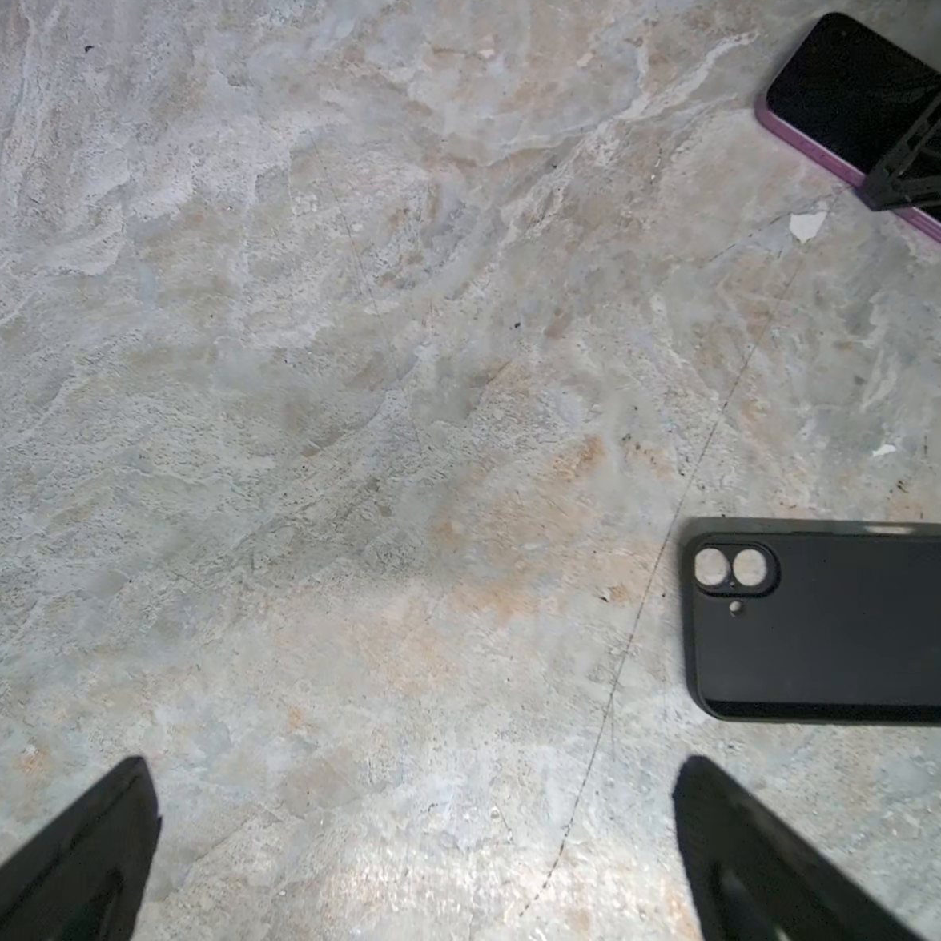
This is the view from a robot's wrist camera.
How far forward is the black phone case at 882,625, measured from the fingertips along where the gripper points? Roughly 12.0 centimetres ahead of the tips.
left shift needed to align gripper with the black phone case at 882,625? Reply YES or NO. NO
